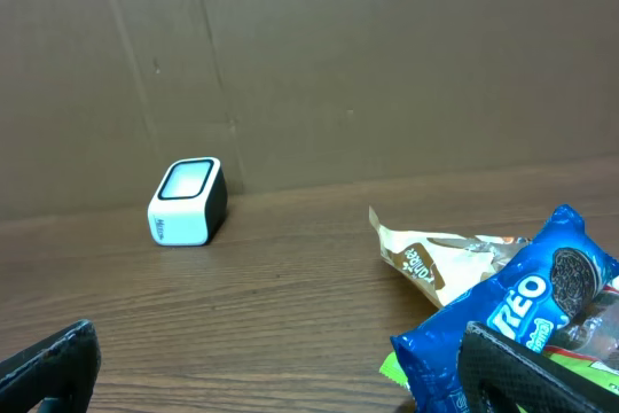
* **left or right the blue packet near (527, 299):** right
